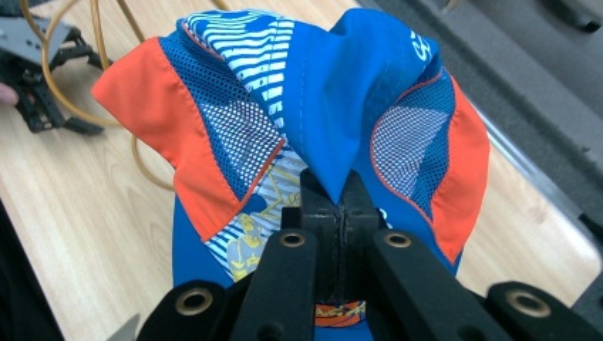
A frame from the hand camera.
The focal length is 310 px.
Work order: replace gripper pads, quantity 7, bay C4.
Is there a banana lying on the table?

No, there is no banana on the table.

Let me know the depth of the spot at pixel (421, 154). (Unit: meters)

0.138 meters

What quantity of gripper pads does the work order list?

7 gripper pads

From the camera, how far is the spot @ (313, 107)? (Unit: meters)

0.094 meters

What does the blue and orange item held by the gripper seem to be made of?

Fabric with mesh panels

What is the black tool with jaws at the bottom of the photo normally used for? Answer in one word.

Gripping

Next, the distance between the spot @ (313, 107) and the spot at pixel (447, 218). (Unit: meters)

0.090 meters

How much distance separates the camera from the spot at pixel (447, 218)? (Unit: meters)

0.143 meters

